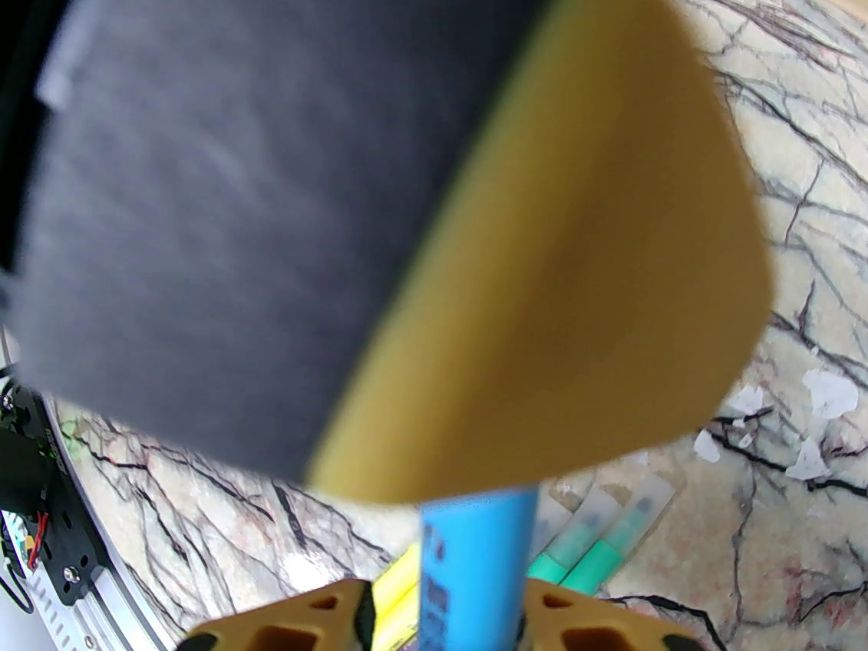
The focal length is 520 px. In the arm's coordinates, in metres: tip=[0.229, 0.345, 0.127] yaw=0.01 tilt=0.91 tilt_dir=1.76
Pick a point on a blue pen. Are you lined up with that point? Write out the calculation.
Blue pen: at (465, 608)
Where the gripper would land if lowered vertically: (454, 561)
Error right in the image ≈ 0.004 m
Error up in the image ≈ -0.007 m
Image right, in the arm's axes = (cos(yaw), sin(yaw)) = (cos(0.01), sin(0.01)) = (1.000, 0.010)
Image up, in the arm's axes = (-sin(yaw), cos(yaw)) = (-0.010, 1.000)
Move = error right · image right + error up · image up = 0.004 · (1.000, 0.010) + (-0.007) · (-0.010, 1.000) = (0.004, -0.007) m
New position = tip + move = (0.229, 0.345) + (0.004, -0.007) = (0.233, 0.338) m
Length of the move = √(0.004² + (-0.007)²) = 0.008 m
Lined up (within 0.02 m)? 0.008 < 0.02, so yes
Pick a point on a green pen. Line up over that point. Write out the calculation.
Green pen: at (653, 496)
Where the gripper would land if lowered vertically: (454, 561)
Error right in the image ≈ 0.061 m
Error up in the image ≈ 0.012 m
Image right, in the arm's axes = (cos(yaw), sin(yaw)) = (cos(0.01), sin(0.01)) = (1.000, 0.010)
Image up, in the arm's axes = (-sin(yaw), cos(yaw)) = (-0.010, 1.000)
Move = error right · image right + error up · image up = 0.061 · (1.000, 0.010) + 0.012 · (-0.010, 1.000) = (0.061, 0.013) m
New position = tip + move = (0.229, 0.345) + (0.061, 0.013) = (0.290, 0.358) m
Length of the move = √(0.061² + 0.013²) = 0.062 m
Lined up already (within 0.02 m)? 0.062 ≥ 0.02, so no
